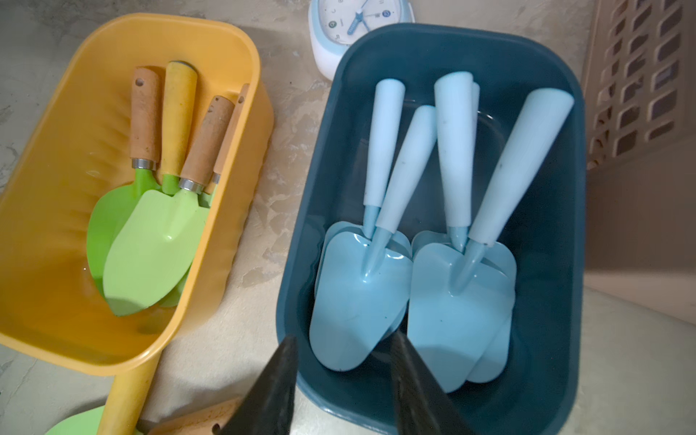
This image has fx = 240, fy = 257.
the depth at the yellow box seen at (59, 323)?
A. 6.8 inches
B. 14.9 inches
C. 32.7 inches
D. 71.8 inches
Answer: A
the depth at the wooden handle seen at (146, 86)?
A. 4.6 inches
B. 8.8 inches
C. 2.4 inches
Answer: B
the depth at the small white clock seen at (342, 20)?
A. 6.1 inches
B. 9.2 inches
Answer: B
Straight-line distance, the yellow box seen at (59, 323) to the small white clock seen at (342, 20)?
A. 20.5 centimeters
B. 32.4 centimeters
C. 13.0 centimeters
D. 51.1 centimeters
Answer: B
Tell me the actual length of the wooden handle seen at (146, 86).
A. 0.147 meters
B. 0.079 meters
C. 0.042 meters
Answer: B
